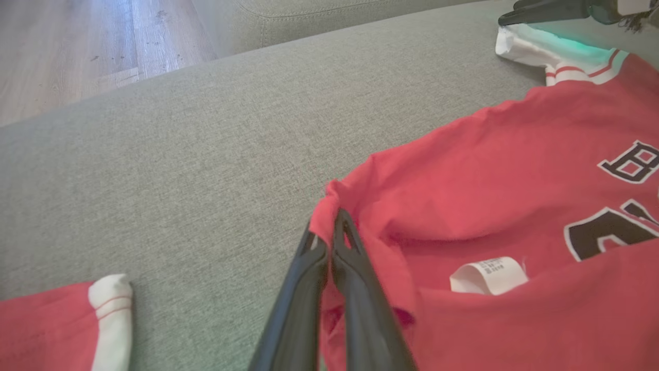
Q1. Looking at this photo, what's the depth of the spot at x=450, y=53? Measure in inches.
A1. ~9.6 in

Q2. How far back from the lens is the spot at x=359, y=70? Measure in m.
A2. ~0.225 m

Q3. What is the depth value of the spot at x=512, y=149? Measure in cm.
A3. ~16.8 cm

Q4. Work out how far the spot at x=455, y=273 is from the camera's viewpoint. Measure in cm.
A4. ~12.4 cm

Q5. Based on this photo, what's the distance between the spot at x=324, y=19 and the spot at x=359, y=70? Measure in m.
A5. ~0.255 m

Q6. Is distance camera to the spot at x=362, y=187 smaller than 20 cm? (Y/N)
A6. Y

